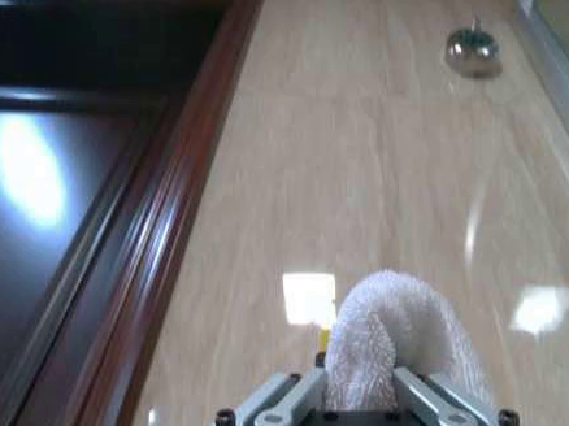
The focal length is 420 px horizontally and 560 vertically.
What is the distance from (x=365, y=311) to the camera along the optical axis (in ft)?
0.70

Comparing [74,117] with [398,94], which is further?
[74,117]

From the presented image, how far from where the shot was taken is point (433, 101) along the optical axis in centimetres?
65.2

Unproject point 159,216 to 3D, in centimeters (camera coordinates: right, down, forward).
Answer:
(-14.5, 0.3, 51.5)

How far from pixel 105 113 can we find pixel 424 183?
2.232 feet

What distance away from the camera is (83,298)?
620 mm

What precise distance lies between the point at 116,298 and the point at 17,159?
535mm

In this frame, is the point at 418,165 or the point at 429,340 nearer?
the point at 429,340

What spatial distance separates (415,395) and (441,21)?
0.80 m

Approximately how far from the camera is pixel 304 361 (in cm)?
39.7

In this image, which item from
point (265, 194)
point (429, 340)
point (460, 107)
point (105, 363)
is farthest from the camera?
point (460, 107)

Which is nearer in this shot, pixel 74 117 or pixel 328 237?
pixel 328 237

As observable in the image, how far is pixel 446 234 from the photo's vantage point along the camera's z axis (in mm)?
485

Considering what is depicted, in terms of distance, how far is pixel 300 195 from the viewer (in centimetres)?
54.1

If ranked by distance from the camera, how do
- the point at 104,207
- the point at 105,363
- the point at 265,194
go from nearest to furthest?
the point at 105,363 → the point at 265,194 → the point at 104,207

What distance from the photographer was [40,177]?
31.60 inches

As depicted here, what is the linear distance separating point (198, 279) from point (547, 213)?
0.42m

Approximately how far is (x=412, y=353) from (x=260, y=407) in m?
0.09

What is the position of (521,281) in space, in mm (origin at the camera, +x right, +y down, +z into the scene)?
(260, 56, 435)

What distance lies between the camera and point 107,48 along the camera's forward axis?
99.3 cm

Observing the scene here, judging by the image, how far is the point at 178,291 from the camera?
18.33 inches

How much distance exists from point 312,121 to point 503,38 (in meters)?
0.42

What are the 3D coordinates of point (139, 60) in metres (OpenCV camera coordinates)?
(-0.320, -0.257, 0.993)
